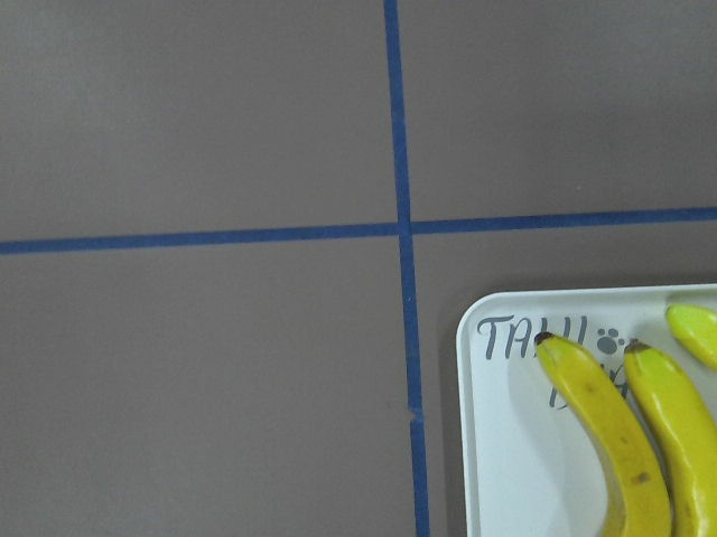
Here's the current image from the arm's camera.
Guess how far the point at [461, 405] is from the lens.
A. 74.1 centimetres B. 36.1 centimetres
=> B. 36.1 centimetres
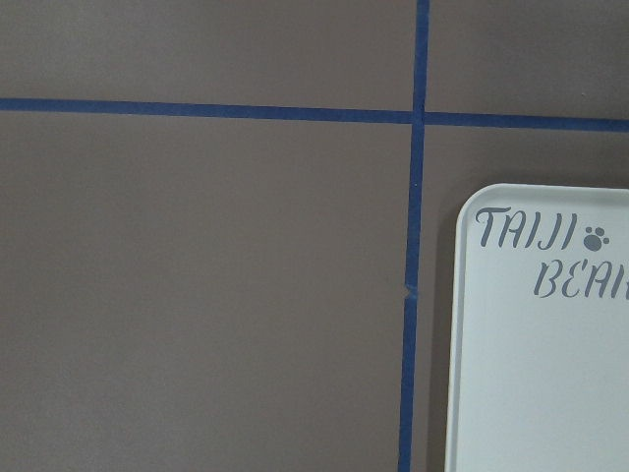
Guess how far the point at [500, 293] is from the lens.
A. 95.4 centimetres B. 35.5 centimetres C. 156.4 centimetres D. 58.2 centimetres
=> B. 35.5 centimetres
